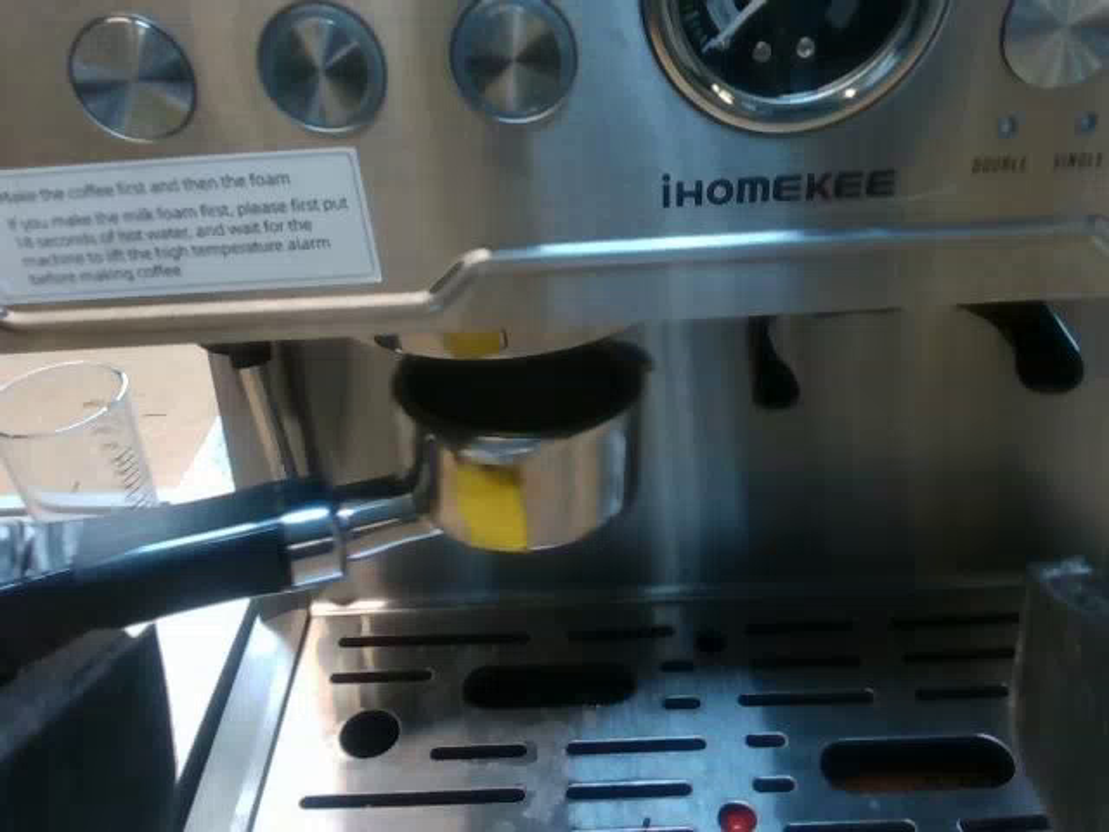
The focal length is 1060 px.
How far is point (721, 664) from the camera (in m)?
0.35
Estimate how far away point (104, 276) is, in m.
0.19
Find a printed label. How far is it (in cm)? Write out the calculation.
Location: (252, 221)
Endpoints: (182, 157), (191, 292)
Apparent size = √((191 - 182)² + (292 - 157)²) = 135 px
Real size ≈ 2.4 cm
Depth = focal length · real size / apparent size = 1060 · 2.4 / 135 = 18.8 cm
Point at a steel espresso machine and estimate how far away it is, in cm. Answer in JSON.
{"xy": [525, 338], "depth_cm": 21.2}
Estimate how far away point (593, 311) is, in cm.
19.3
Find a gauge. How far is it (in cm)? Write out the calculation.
Location: (768, 65)
Endpoints: (664, 65), (910, 65)
Apparent size = 910 - 664 = 246 px
Real size ≈ 3.9 cm
Depth = focal length · real size / apparent size = 1060 · 3.9 / 246 = 16.8 cm
